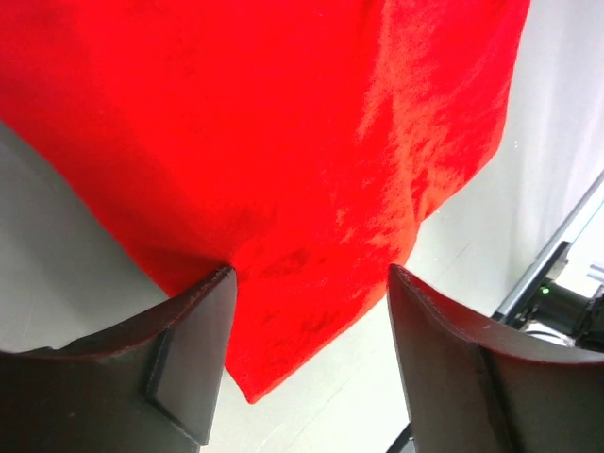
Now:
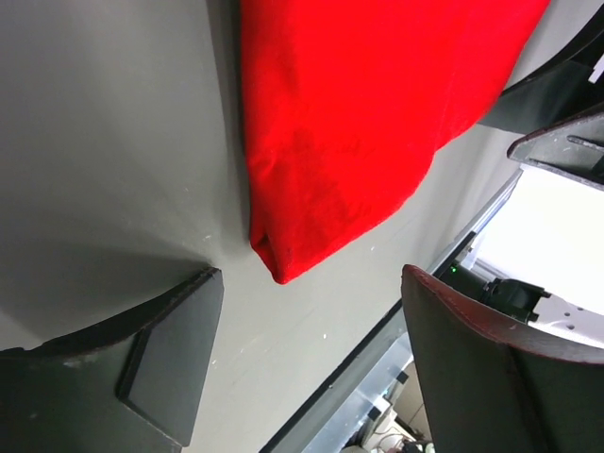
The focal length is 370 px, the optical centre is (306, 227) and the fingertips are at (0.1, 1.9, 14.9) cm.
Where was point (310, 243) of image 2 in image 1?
[271, 361]
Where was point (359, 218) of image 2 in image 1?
[325, 325]
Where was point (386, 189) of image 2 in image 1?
[353, 286]
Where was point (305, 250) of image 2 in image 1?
[267, 368]
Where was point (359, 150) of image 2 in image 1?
[304, 266]
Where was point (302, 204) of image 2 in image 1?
[250, 334]
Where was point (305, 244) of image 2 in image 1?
[265, 363]
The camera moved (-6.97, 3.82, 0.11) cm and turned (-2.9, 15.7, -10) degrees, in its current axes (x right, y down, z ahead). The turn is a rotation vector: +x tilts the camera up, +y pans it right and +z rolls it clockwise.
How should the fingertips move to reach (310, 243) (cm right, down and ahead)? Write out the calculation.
Same point in image 1: (271, 361)
Lens distortion: small
Without the rotation = (271, 361) rotated by (2.9, -15.7, 10) degrees = (142, 332)
Parallax in x = 142 − 310 = -168 px
Pixels from centre = 142 − 306 = -164 px
Depth = (focal length × move right − pixels from centre × move ahead) / parallax = (370 × (-6.97) − (-164) × 0.11) / (-168) = (-2578.9 − (-18.04)) / (-168) = -2560.86 / (-168) = 15.2 cm
Right of the camera = (x − centre x) × depth / focal length = (310 − 306) × 15.2 / 370 = 0.2 cm
Down from the camera = (y − centre y) × depth / focal length = (243 − 227) × 15.2 / 370 = 0.7 cm
From the fingertips = (right, down, depth) − fingertips = (0.2, 0.7, 15.2) − (0.1, 1.9, 14.9) = (0.1, -1.2, 0.3) cm
Between the fingers? maybe
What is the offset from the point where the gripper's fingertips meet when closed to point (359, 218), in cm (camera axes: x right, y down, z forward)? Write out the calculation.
Same point in image 1: (325, 325)
Lens distortion: small
Without the rotation = (325, 325) rotated by (2.9, -15.7, 10) degrees = (207, 301)
Parallax in x = 207 − 359 = -152 px
Pixels from centre = 207 − 306 = -99 px
Depth = (focal length × move right − pixels from centre × move ahead) / parallax = (370 × (-6.97) − (-99) × 0.11) / (-152) = (-2578.9 − (-10.89)) / (-152) = -2568.01 / (-152) = 16.9 cm
Right of the camera = (x − centre x) × depth / focal length = (359 − 306) × 16.9 / 370 = 2.4 cm
Down from the camera = (y − centre y) × depth / focal length = (218 − 227) × 16.9 / 370 = -0.4 cm
From the fingertips = (right, down, depth) − fingertips = (2.4, -0.4, 16.9) − (0.1, 1.9, 14.9) = (2.3, -2.3, 2.0) cm
Between the fingers? no
